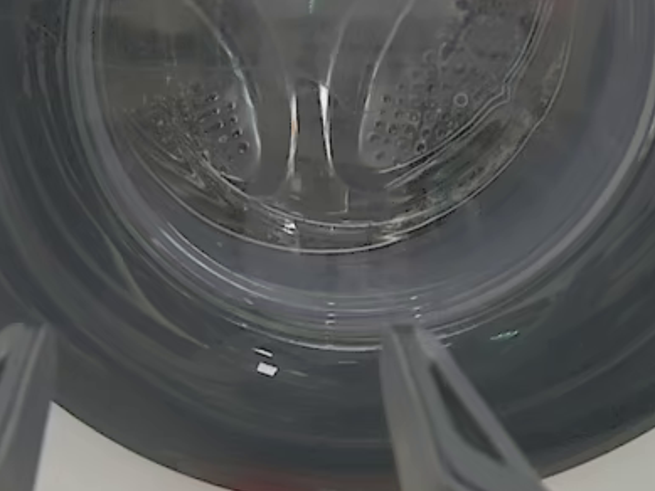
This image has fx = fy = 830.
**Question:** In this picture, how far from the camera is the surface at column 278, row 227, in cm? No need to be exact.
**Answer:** I'd say 48cm.

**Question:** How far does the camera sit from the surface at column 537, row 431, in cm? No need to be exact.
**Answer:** Looks like 46cm.

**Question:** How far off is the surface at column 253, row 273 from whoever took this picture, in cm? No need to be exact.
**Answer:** Close to 48cm.

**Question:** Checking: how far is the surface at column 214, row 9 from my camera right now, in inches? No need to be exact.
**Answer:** Somewhere near 17in.

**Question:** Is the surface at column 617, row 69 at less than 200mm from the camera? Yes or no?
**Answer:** no

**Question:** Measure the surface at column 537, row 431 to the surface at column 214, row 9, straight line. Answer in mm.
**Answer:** About 283mm apart.

